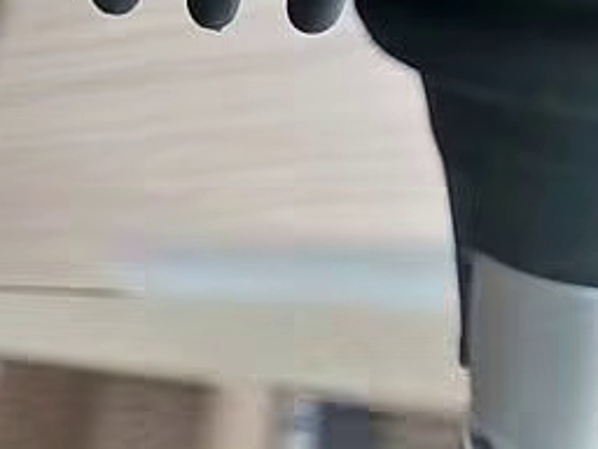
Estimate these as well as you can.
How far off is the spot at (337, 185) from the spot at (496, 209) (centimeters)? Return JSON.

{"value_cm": 54.9}

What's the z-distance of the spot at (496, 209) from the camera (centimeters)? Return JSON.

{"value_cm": 7.5}

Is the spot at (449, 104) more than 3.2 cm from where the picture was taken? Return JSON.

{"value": true}

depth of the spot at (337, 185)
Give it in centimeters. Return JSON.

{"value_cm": 62.2}

